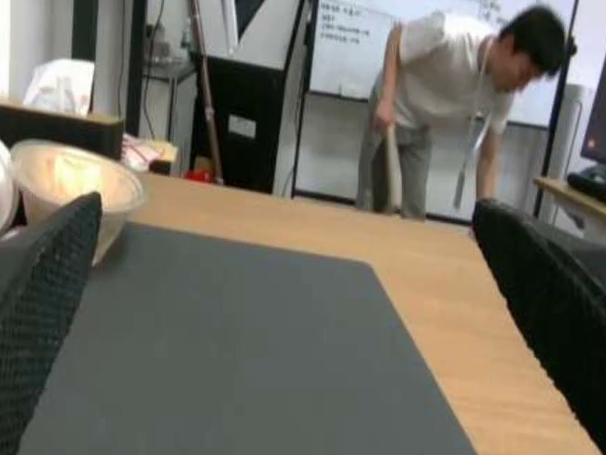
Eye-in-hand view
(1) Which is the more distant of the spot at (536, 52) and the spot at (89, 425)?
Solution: The spot at (536, 52).
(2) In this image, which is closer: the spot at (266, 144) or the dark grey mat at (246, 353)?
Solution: The dark grey mat at (246, 353).
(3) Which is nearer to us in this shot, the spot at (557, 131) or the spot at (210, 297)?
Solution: The spot at (210, 297).
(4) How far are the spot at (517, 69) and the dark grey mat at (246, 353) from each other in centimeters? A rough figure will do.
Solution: 169 centimetres.
